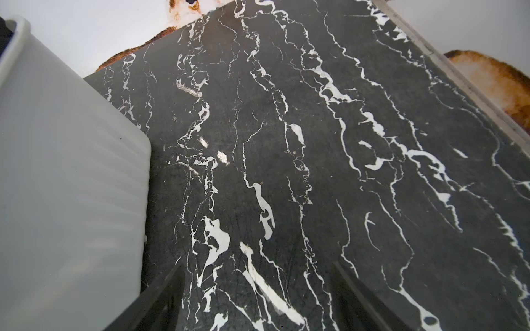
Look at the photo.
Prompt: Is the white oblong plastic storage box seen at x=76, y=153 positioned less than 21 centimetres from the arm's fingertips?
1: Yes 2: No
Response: 1: Yes

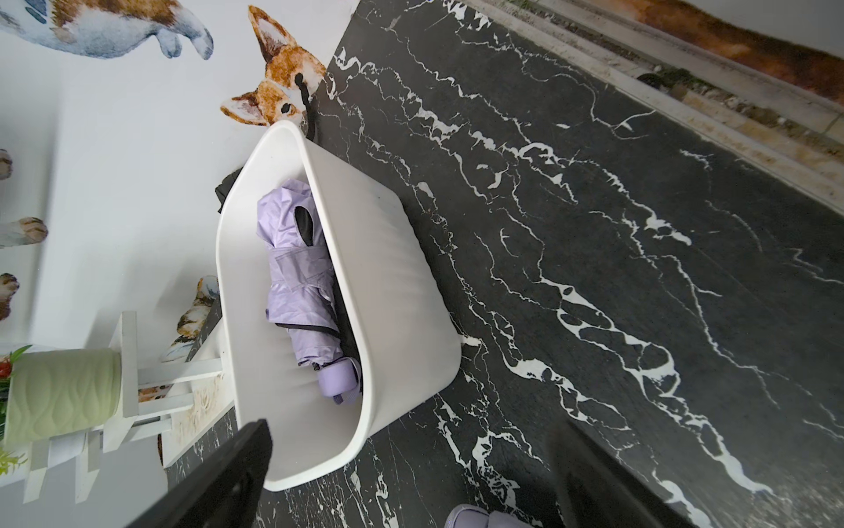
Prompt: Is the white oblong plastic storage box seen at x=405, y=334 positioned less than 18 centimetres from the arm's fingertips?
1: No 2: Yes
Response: 2: Yes

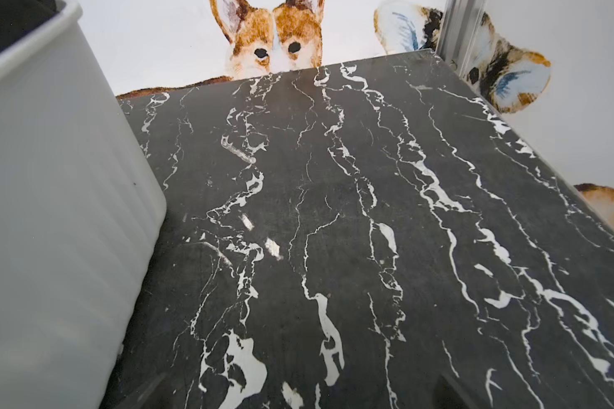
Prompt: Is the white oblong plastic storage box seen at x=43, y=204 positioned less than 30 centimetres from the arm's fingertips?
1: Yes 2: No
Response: 1: Yes

